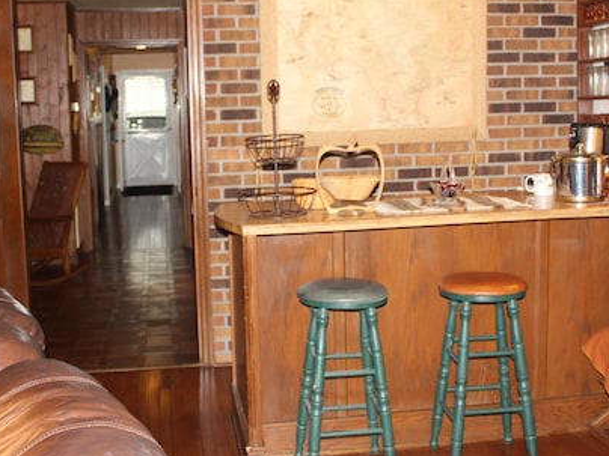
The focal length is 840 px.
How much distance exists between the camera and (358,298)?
3053 millimetres

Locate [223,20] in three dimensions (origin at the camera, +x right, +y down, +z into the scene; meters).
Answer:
(-0.44, -1.13, 4.53)

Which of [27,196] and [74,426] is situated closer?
[74,426]

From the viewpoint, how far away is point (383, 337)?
3506 millimetres

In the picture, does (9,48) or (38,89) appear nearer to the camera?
(9,48)

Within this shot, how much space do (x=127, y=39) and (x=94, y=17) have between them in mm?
439

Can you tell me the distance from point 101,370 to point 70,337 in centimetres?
80

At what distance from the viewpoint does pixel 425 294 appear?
352 centimetres

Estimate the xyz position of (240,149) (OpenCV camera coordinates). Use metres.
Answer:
(-0.35, -0.43, 4.62)

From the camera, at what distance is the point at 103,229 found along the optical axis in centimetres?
1045

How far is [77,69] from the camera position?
348 inches

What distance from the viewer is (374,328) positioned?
10.3ft

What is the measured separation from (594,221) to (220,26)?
2.20m

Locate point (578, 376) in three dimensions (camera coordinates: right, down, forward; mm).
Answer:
(1162, 633, 3660)

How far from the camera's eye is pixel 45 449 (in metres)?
1.19

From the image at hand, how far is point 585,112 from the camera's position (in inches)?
194

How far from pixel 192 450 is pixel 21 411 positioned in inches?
90.9

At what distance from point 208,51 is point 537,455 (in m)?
2.62

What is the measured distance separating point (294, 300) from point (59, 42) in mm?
5352

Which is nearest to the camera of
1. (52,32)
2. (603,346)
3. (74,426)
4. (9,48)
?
(74,426)

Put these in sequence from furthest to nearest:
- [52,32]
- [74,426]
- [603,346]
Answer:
[52,32]
[603,346]
[74,426]

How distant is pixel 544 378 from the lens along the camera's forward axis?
363cm
